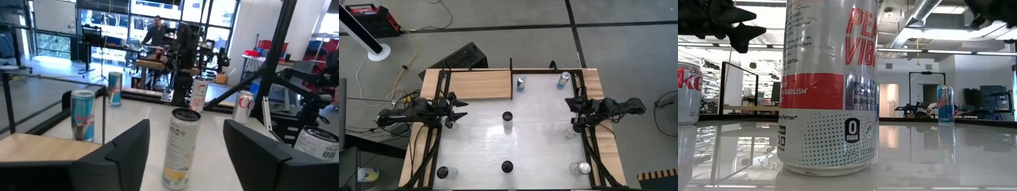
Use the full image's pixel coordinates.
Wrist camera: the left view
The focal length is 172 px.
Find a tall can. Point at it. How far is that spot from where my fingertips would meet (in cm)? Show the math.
Where the fingertips would meet: pixel (186, 127), depth ≈ 11.0 cm
Tall can: pixel (180, 148), depth ≈ 30.9 cm
Ahead = object depth - fingertip depth = 30.9 - 11.0 = 19.9 cm
Right of the fingertips ≈ 0.8 cm
Down from the fingertips ≈ 7.4 cm
Straight-line distance = √(ahead² + right² + down²) = √(19.9² + 0.8² + 7.4²) = 21.2 cm
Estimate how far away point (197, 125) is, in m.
0.303
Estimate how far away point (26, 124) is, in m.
1.909
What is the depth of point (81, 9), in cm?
406.5
